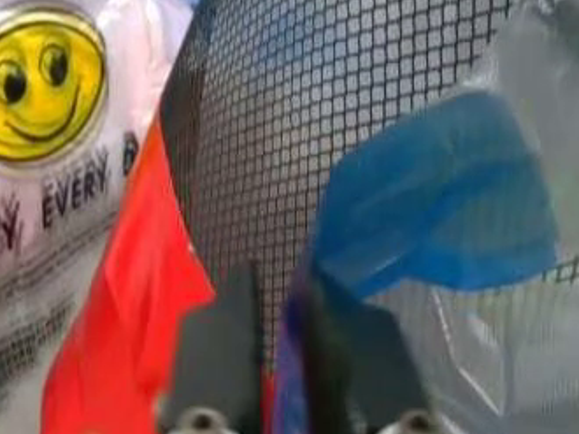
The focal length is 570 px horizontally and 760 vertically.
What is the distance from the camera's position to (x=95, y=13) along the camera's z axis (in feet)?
1.24

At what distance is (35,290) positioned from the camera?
1.158 feet

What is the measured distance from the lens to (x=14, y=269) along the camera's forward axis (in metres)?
0.34

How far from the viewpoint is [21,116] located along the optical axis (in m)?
0.34

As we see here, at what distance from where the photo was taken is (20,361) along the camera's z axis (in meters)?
0.35

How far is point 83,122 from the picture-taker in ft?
1.24

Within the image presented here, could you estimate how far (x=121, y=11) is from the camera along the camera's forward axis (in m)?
0.39

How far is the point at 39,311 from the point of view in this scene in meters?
0.36
